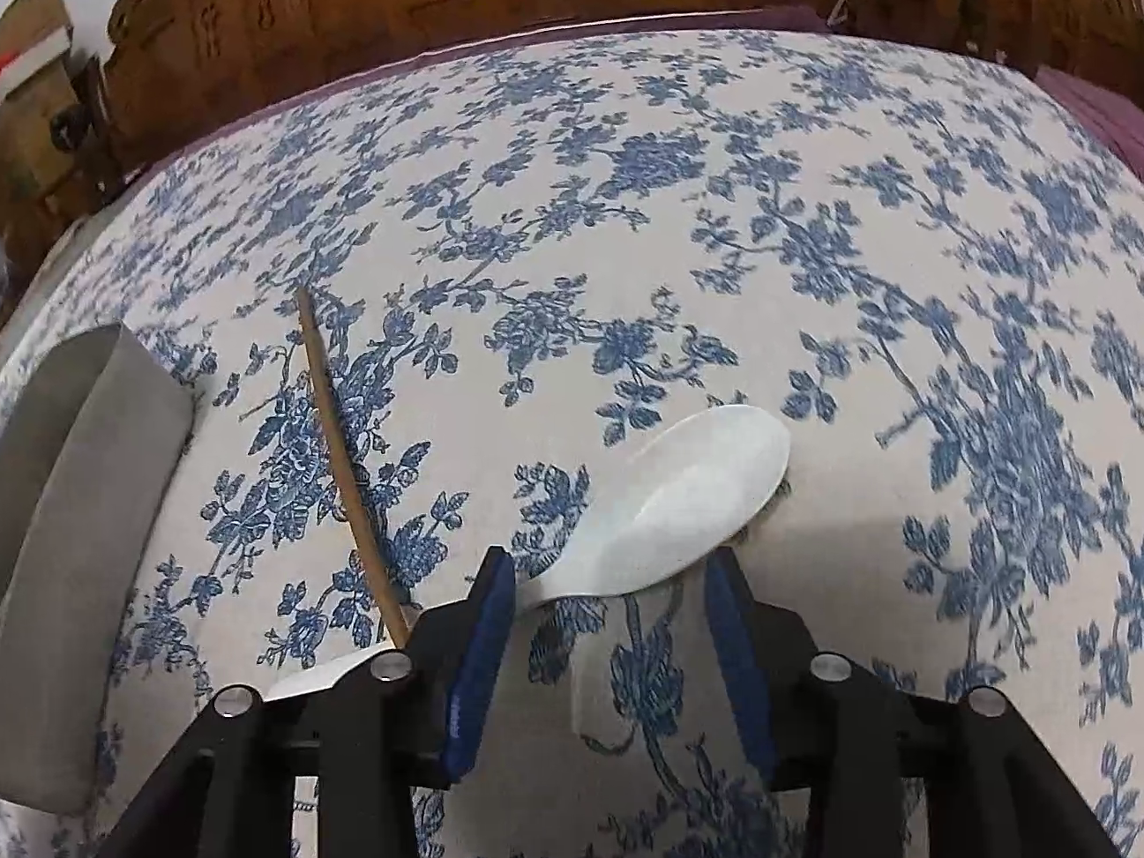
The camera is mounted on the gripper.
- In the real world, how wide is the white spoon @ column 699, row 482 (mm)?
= 30
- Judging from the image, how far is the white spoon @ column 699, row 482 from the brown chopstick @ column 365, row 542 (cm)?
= 9.4
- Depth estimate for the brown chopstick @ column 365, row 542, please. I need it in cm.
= 14.2
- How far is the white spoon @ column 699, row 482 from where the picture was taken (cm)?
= 13.5
